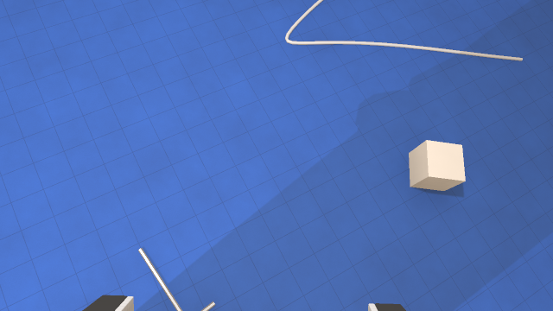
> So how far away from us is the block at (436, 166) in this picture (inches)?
14.5 inches
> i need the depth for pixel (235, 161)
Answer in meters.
0.380 meters
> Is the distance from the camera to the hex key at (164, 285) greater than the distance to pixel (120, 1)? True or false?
False
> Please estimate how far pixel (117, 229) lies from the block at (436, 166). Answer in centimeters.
29.6 centimeters
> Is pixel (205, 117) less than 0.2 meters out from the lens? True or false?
False
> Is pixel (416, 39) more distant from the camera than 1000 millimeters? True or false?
False
